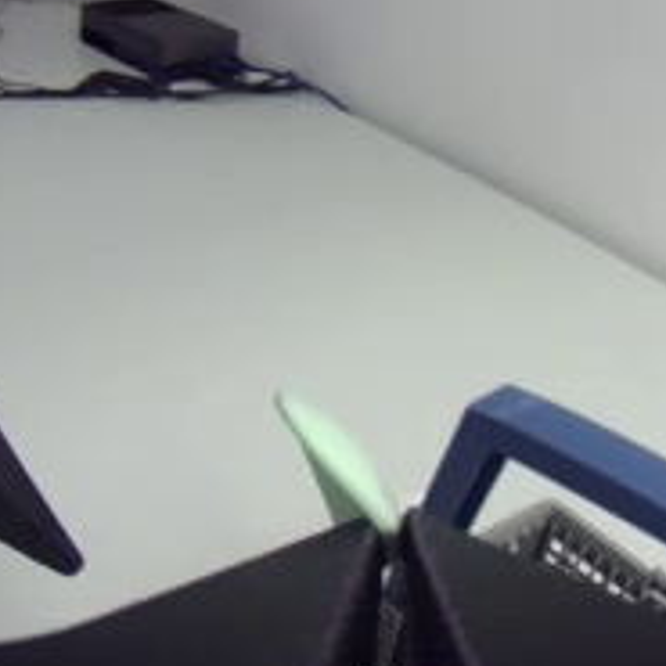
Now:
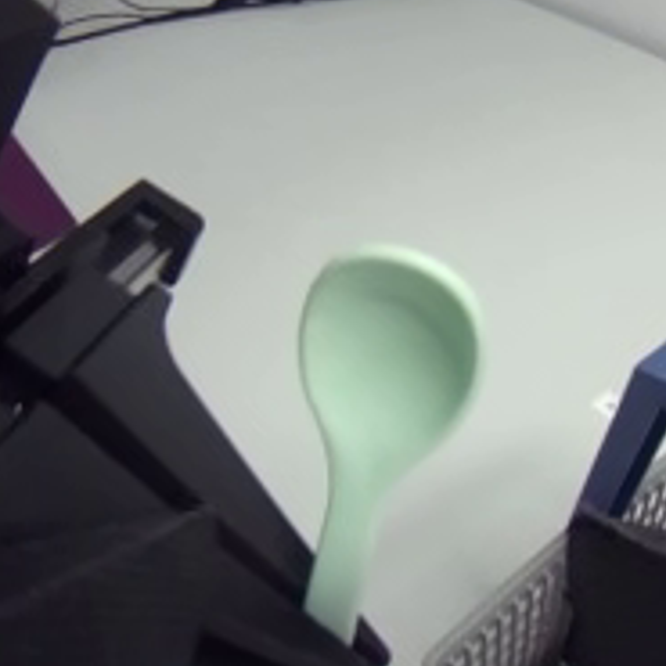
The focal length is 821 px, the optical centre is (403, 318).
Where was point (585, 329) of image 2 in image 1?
[404, 435]
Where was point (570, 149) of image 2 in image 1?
[404, 266]
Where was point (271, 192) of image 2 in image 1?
[104, 273]
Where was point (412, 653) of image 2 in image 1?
out of view
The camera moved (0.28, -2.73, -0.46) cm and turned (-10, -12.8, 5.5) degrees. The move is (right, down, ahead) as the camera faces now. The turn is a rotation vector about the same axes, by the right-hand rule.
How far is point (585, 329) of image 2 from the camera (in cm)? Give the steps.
Match in image 1: (404, 435)
Lens distortion: small
Without the rotation = (404, 435) rotated by (10, 12.8, -5.5) degrees = (594, 282)
Parallax in y = 282 - 329 = -47 px
Pixels from centre = 282 - 318 = -36 px
Depth = (focal length · move down - pixels from centre · move ahead) / parallax = (821 · (-2.73) - (-36) · (-0.46)) / (-47) = (-2241.33 - 16.56) / (-47) = -2257.89 / (-47) = 48.0 cm
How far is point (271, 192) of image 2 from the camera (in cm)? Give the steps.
Match in image 1: (104, 273)
Lens distortion: too large to triangulate
Depth ≈ 60.9 cm
